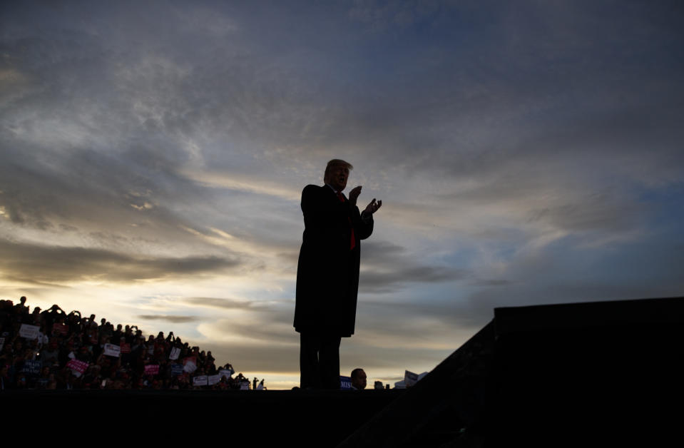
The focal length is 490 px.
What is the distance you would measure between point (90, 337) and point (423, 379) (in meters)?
13.2

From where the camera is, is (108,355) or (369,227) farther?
(108,355)

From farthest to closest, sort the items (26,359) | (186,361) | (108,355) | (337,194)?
1. (186,361)
2. (108,355)
3. (26,359)
4. (337,194)

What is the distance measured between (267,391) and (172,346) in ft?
48.6

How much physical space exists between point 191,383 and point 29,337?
6.55 m

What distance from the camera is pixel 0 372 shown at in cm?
881

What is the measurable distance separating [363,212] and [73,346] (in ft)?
31.8

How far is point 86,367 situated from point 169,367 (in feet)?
13.7

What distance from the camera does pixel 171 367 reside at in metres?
15.1

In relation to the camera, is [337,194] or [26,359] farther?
[26,359]

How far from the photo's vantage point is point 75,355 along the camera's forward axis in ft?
37.4

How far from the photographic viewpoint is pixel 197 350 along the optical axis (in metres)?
17.6

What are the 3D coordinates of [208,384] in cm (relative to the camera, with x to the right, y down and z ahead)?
(-412, 497, 1508)

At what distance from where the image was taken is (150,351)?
1482 cm

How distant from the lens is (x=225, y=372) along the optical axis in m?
16.9

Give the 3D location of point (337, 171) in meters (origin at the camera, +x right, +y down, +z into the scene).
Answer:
(-0.05, -0.55, 5.08)

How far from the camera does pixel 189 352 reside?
16.8 meters

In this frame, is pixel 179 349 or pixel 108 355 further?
pixel 179 349

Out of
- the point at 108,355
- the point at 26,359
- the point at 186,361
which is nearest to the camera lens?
the point at 26,359

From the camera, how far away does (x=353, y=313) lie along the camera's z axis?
468cm

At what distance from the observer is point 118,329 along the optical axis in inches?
557

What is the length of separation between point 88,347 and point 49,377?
82.6 inches

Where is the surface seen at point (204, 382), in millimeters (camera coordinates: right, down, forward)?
(-4166, 4781, 14758)
